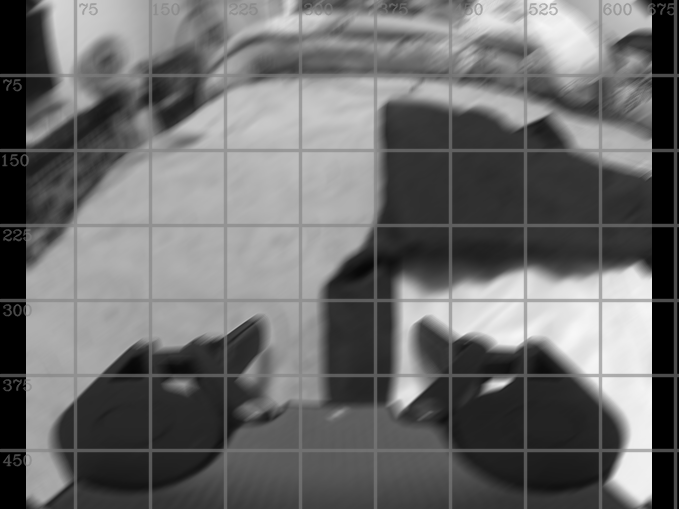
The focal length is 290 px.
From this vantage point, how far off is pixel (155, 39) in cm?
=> 140.4cm
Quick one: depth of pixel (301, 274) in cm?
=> 20.9cm
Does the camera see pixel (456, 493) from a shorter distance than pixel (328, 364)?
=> yes
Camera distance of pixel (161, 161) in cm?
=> 39.7cm
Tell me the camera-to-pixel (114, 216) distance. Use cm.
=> 29.7cm
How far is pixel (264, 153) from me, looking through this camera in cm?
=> 38.1cm
